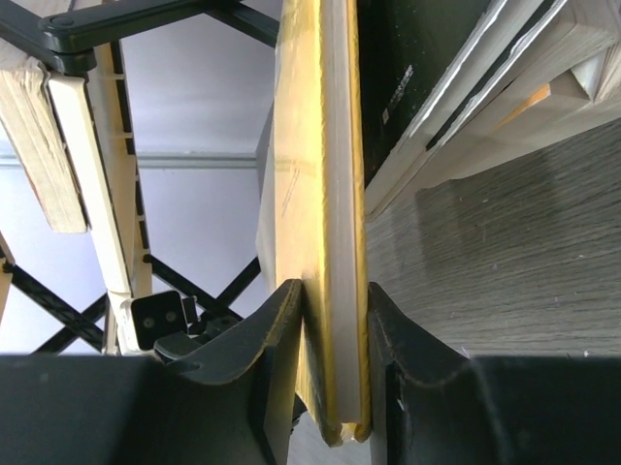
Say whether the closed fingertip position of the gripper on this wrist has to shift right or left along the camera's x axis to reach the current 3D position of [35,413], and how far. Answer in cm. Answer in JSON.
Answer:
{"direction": "left", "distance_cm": 2.8}

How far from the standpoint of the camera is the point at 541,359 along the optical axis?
3.3 cm

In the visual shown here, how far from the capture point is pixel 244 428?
5.9 centimetres

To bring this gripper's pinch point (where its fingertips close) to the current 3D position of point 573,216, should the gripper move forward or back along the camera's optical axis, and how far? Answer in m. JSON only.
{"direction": "forward", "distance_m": 0.019}

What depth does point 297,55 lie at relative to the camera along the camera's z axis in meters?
0.162

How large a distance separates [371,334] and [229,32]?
60.0cm

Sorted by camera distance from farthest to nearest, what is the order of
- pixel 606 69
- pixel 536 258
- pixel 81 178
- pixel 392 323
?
pixel 81 178
pixel 536 258
pixel 606 69
pixel 392 323

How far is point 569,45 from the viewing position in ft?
0.364

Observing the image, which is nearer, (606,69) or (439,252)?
(606,69)

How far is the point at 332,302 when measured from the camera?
11.2 cm

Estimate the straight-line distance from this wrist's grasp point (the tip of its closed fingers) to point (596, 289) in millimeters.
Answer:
108

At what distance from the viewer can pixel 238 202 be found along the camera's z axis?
3.224 feet

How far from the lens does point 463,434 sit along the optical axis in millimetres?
41

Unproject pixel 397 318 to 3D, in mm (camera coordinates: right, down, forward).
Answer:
(22, 21, 103)

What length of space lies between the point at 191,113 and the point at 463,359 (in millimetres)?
801

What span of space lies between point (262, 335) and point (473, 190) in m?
0.179

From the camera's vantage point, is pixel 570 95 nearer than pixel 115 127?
Yes

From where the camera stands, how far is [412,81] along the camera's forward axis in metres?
0.128

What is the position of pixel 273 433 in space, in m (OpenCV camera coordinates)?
(-0.007, 0.040, 0.084)

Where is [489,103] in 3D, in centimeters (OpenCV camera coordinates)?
(6.0, -4.3, 13.6)

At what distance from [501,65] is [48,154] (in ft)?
0.998

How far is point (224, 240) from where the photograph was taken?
37.40 inches

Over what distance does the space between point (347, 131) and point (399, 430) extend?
0.083 metres

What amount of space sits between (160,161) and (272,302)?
0.907 metres

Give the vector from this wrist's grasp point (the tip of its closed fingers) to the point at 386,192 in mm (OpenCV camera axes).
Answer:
(26, -37, 32)

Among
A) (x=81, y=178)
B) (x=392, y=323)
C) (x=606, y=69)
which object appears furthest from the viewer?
(x=81, y=178)

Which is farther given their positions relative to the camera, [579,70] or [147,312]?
[147,312]
